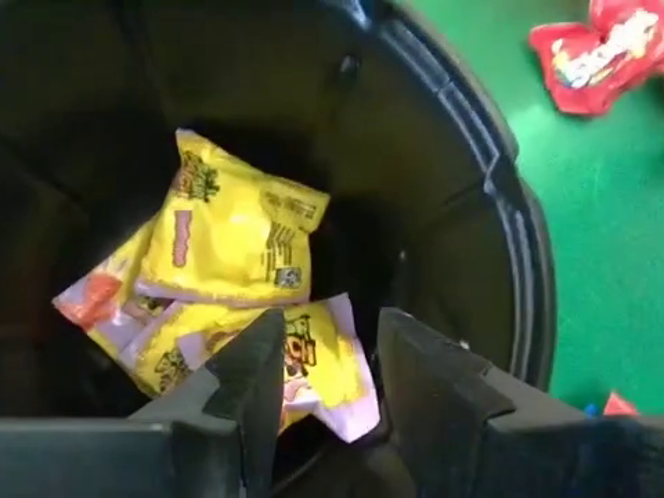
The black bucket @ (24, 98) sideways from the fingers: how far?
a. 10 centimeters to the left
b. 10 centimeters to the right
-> a
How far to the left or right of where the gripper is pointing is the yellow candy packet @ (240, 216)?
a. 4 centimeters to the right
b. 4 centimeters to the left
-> b
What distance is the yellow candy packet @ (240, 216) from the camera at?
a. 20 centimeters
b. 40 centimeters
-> a
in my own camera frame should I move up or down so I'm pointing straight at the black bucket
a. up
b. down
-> a
